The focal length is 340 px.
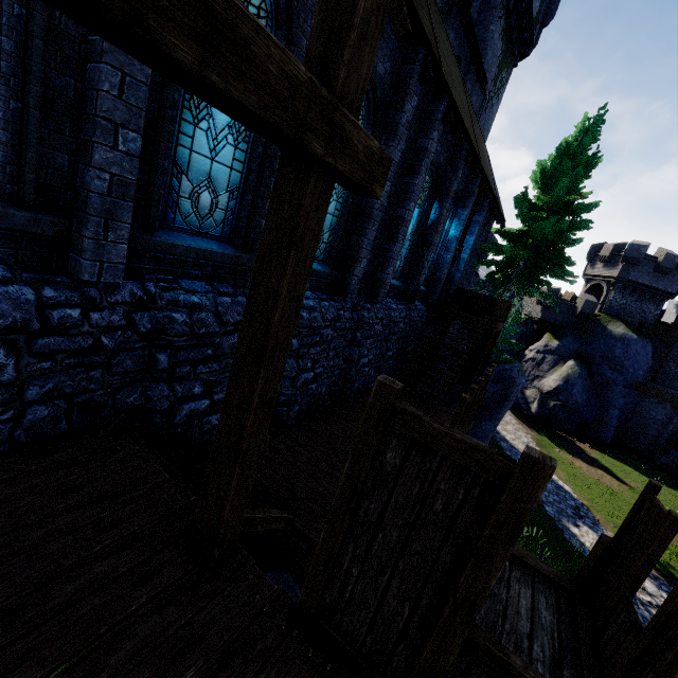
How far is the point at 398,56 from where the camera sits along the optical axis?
7586mm

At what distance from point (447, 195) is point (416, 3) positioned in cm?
601

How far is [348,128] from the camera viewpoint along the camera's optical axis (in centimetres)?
214

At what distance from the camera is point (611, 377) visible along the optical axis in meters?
30.1

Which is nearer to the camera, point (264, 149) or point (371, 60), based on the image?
point (371, 60)

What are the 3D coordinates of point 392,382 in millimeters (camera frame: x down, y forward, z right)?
(295, 2271, 358)

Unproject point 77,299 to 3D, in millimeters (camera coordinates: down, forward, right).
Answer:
(-459, 3918, -3018)

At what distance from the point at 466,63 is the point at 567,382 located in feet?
85.8

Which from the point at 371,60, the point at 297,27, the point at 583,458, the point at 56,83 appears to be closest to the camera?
the point at 371,60

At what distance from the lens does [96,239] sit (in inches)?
149

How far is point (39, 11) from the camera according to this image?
3035mm

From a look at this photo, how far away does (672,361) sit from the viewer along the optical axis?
33.6 metres

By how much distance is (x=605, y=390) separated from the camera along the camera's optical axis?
1181 inches

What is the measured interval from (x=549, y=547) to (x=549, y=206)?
17.0 metres

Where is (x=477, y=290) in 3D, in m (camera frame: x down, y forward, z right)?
(-6.77, 47.59, 19.41)

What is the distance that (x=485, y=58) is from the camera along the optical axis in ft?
61.0

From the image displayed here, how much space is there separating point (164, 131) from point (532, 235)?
18.9 meters

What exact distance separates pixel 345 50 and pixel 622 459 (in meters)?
35.3

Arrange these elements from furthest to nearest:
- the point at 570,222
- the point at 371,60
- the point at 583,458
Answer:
the point at 583,458
the point at 570,222
the point at 371,60

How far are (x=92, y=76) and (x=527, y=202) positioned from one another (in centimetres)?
1968

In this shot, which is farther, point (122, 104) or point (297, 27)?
point (297, 27)

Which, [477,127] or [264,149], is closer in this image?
[264,149]

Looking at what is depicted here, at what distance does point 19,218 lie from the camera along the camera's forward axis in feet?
11.2
